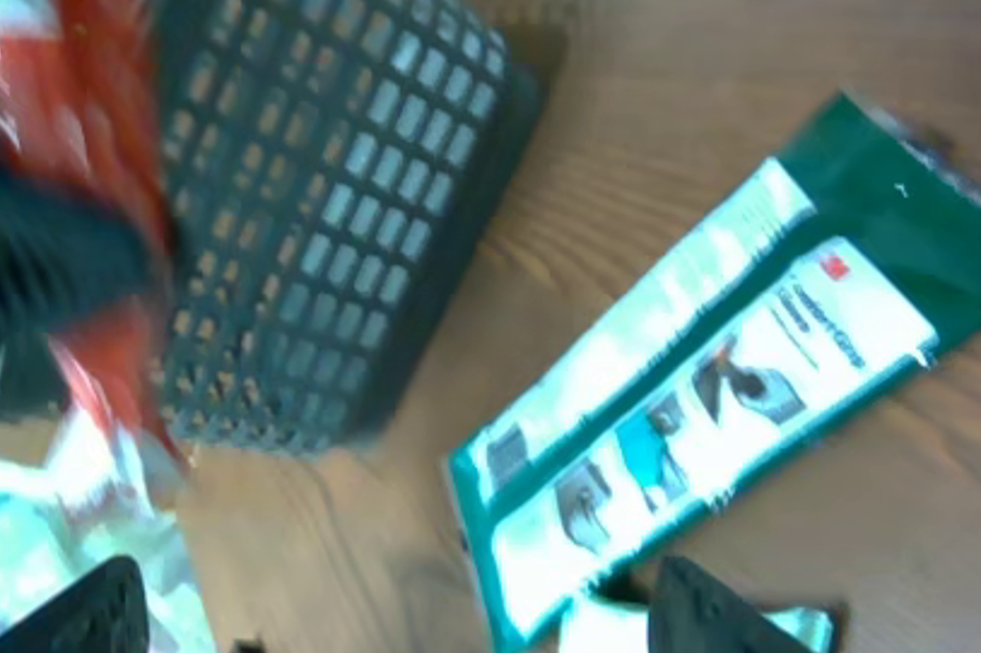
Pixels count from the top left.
longest extent of the slim mint-green packet at x=847, y=268: 11.9 inches
the slim mint-green packet at x=847, y=268 depth from viewpoint: 12.3 inches
